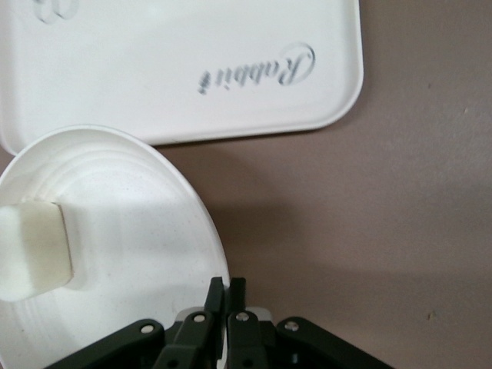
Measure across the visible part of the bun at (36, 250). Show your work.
Physical size ≈ 6.0 cm
Edge pixels: (36, 201), (36, 295)
Size in the image = 295 - 201 = 94 px
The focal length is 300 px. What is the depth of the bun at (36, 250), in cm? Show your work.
Distance from the camera = focal length · physical size / size in the image = 300 · 6.0 / 94 = 19.1 cm
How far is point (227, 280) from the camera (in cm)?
15.2
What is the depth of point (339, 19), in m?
0.200
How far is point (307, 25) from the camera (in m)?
0.205
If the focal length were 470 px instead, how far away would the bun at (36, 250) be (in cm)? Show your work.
Distance from the camera = focal length · physical size / size in the image = 470 · 6.0 / 94 = 30.0 cm
